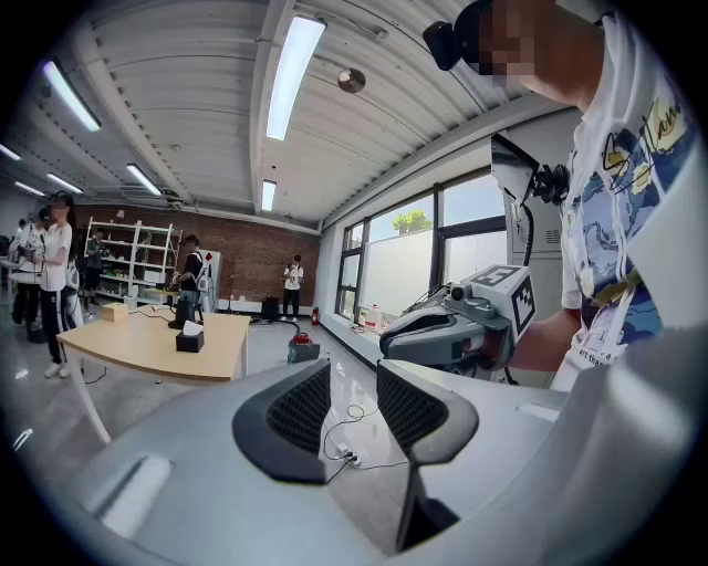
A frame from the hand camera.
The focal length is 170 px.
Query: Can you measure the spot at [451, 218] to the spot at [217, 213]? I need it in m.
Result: 4.82 m.
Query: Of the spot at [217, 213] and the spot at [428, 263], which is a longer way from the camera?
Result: The spot at [217, 213].
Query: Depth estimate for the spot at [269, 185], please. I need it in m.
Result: 2.21 m.
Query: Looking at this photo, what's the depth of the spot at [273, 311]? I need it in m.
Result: 4.02 m.
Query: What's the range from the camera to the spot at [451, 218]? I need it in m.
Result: 1.77 m.
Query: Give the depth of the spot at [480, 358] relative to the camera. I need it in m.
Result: 0.14 m.
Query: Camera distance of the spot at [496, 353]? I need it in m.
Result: 0.13 m.
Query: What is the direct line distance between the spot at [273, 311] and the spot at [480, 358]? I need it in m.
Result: 4.50 m.
